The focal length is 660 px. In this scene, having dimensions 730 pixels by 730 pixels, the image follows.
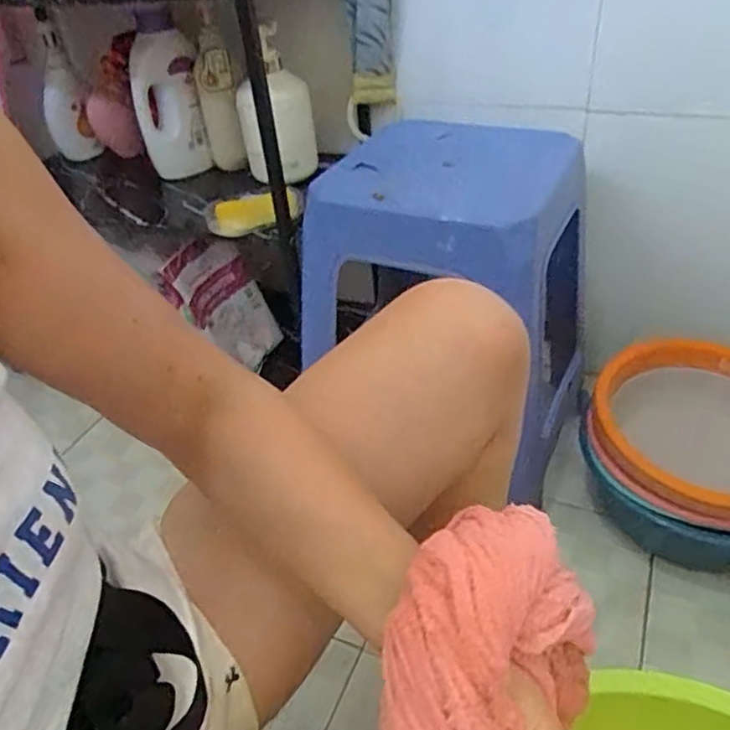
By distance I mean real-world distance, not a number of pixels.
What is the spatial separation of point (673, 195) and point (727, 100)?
0.184 m

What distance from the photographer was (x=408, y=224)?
2.255 ft

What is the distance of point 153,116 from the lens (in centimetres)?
92.9

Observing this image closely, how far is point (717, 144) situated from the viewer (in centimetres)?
108.5

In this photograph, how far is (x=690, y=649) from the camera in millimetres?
755

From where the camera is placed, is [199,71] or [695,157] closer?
[199,71]

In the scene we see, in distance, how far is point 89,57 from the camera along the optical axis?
90.6 centimetres

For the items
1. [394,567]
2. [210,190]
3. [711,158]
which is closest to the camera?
[394,567]

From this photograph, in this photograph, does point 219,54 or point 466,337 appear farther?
point 219,54

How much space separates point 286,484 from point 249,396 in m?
0.057

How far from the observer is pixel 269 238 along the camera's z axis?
836 mm

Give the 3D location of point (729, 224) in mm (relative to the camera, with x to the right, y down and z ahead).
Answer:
(662, -256, 1193)

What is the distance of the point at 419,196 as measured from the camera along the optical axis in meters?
0.715

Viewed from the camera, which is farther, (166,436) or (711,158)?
(711,158)

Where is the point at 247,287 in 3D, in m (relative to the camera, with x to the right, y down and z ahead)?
(-0.188, -0.125, 1.052)

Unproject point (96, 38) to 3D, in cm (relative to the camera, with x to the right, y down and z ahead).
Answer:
(-36.7, -44.6, 89.5)

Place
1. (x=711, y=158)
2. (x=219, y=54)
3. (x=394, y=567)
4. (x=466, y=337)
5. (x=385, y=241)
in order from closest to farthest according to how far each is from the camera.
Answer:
(x=394, y=567)
(x=466, y=337)
(x=385, y=241)
(x=219, y=54)
(x=711, y=158)

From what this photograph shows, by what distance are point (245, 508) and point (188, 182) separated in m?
0.705

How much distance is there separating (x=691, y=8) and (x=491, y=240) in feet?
1.830

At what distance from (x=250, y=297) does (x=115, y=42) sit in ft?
1.322

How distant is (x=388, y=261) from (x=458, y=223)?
91mm

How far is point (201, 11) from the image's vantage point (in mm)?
857

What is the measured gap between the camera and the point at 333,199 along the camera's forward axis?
727mm
